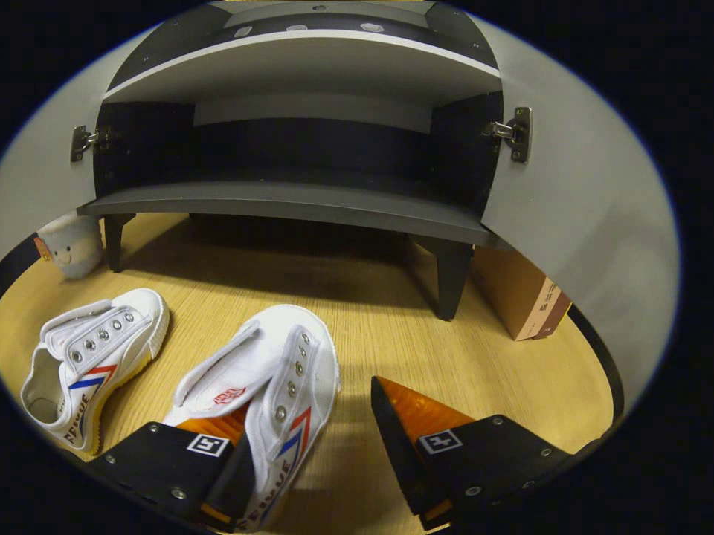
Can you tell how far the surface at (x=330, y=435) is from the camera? about 0.132 m
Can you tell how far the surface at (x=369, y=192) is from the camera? about 0.235 m
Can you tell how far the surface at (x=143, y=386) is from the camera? about 0.111 m
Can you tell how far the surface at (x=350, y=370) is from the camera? about 0.191 m
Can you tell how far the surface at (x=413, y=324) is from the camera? about 0.259 m
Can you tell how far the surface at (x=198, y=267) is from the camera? about 0.273 m
